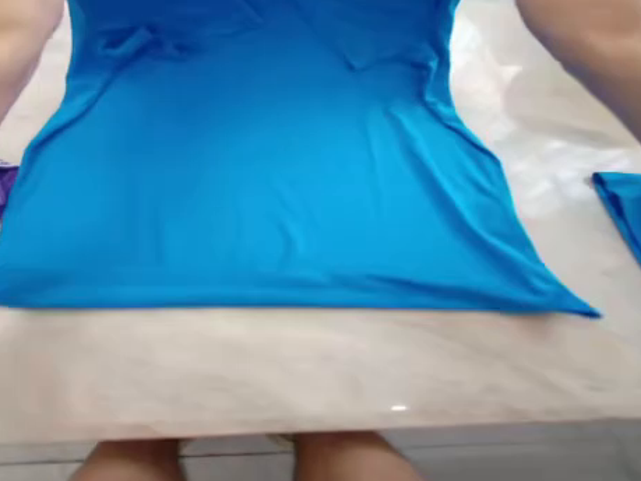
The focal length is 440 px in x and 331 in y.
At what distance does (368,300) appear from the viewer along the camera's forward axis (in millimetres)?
390

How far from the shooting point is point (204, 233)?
0.376 metres

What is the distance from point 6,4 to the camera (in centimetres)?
16.8

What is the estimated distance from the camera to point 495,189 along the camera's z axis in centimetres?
46.4

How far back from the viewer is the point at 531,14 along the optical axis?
0.262 metres

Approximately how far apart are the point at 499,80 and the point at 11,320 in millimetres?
844

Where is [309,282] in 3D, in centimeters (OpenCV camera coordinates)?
(-1.3, 4.5, 37.9)

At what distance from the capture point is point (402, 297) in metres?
0.397

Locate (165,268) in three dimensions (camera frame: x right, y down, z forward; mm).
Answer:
(-130, 32, 353)

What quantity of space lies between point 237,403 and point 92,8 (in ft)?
1.453

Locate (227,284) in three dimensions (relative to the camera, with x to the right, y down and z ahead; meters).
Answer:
(-0.079, 0.048, 0.362)

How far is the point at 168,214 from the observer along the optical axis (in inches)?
14.84

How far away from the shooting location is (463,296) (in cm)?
40.8

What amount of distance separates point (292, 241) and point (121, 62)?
0.290 metres

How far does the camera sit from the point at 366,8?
39.3cm
